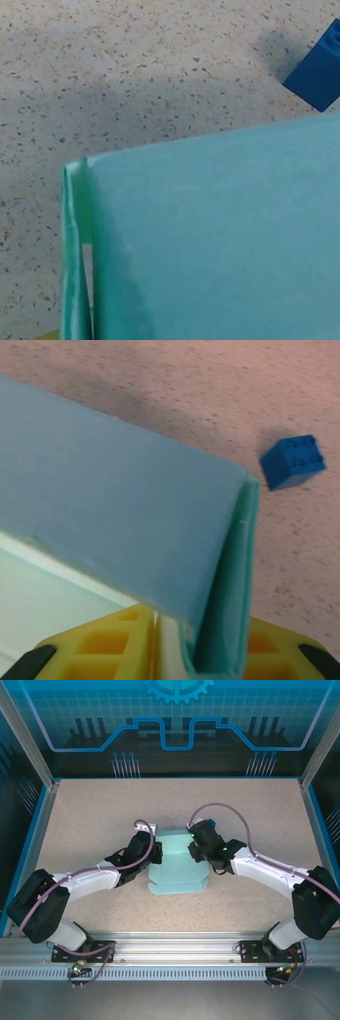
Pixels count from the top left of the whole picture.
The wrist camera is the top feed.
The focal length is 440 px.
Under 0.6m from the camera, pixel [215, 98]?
yes
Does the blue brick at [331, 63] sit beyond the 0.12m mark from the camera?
yes
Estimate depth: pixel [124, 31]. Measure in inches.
11.3
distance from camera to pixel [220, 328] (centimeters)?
5.6
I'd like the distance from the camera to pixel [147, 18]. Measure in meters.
0.300
